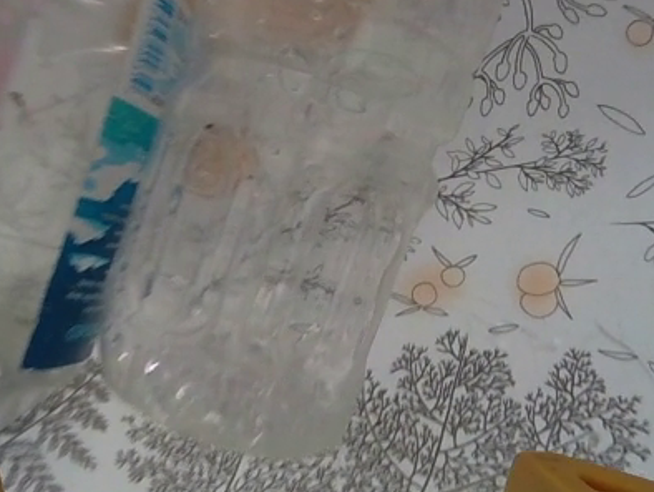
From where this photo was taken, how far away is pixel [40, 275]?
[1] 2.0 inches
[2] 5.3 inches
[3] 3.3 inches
2
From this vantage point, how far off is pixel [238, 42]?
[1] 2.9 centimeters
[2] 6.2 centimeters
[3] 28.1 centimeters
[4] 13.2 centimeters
4
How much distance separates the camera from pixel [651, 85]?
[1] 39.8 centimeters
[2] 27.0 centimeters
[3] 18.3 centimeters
3
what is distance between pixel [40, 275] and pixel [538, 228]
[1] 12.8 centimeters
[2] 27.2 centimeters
1
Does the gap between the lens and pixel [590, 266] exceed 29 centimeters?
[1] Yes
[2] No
2
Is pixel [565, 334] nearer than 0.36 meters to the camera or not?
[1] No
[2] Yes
2
